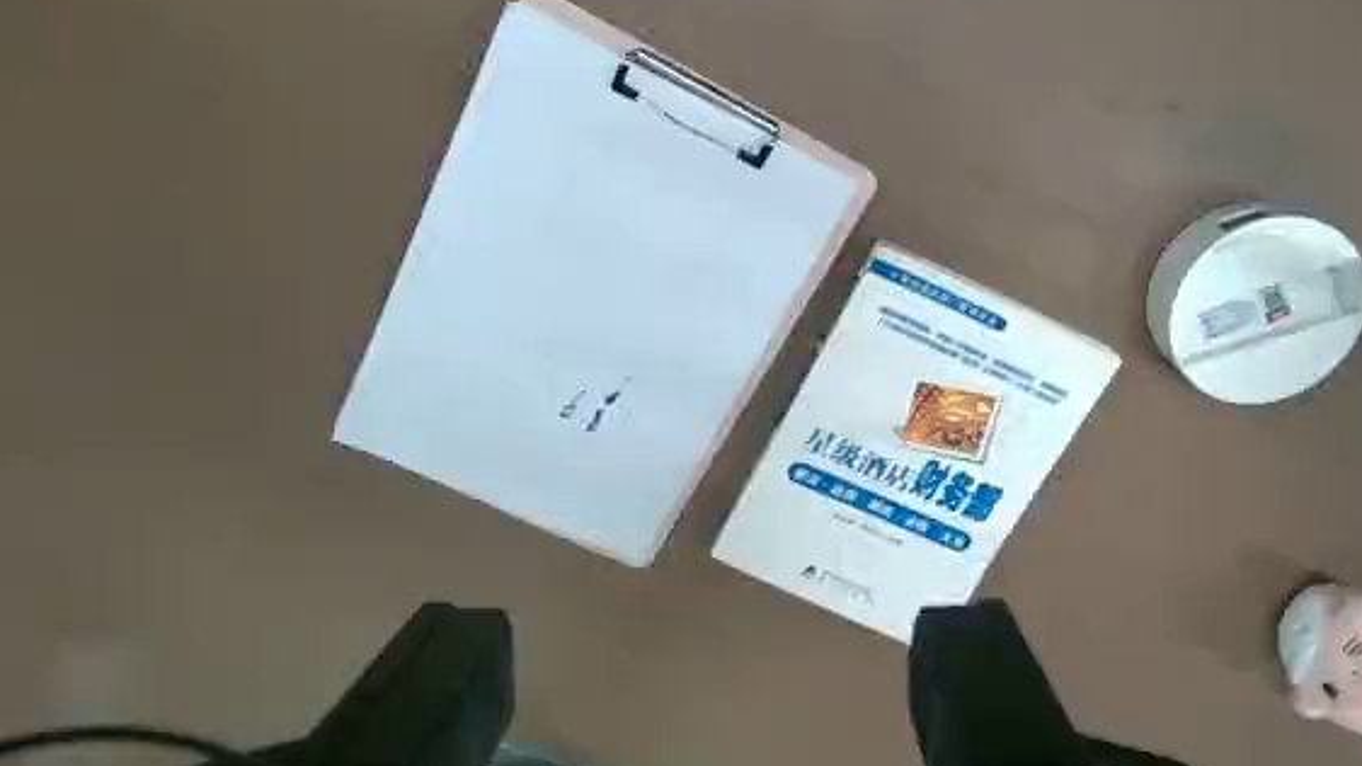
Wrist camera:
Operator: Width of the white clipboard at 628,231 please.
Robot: Around 0.224 m
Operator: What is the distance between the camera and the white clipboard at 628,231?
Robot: Around 0.549 m
